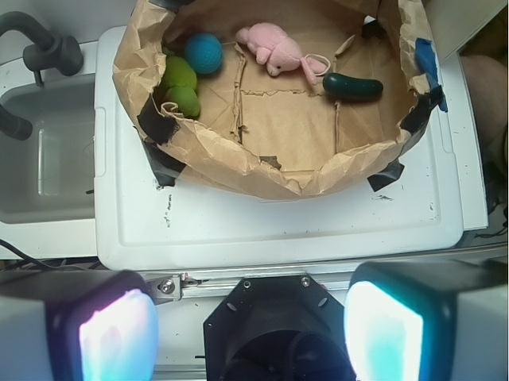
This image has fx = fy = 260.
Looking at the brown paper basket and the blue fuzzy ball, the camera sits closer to the brown paper basket.
